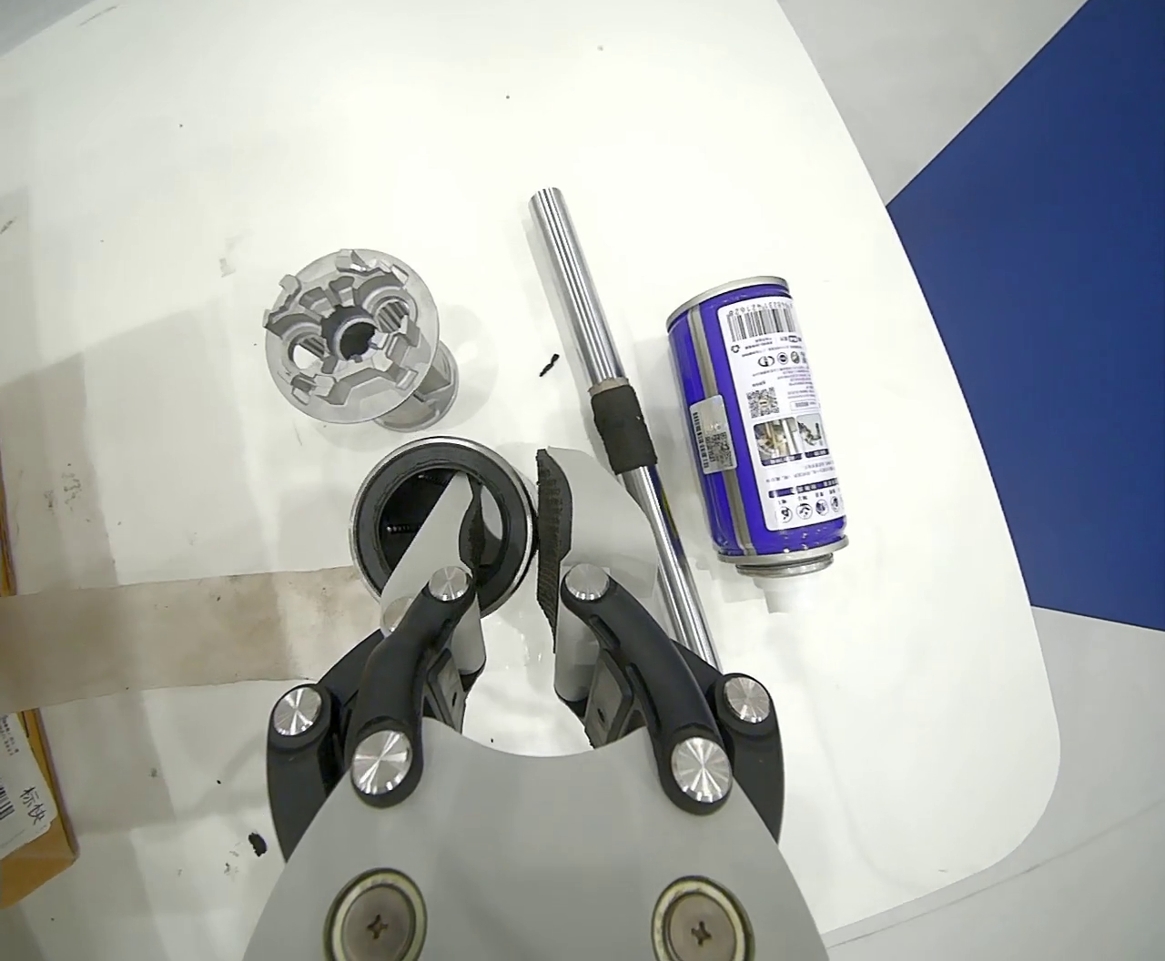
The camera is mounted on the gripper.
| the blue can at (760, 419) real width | 4.3cm |
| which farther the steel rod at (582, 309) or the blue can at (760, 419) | the steel rod |
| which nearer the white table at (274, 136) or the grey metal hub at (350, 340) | the grey metal hub |
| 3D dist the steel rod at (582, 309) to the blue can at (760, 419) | 8.2cm |
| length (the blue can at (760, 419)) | 9.6cm |
